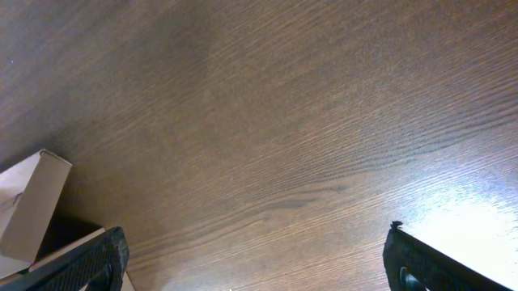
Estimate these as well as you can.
(1) How far is it from the fingertips to the box at (33, 179)? Answer in inches. Leave out the unit.
Solution: 13.4
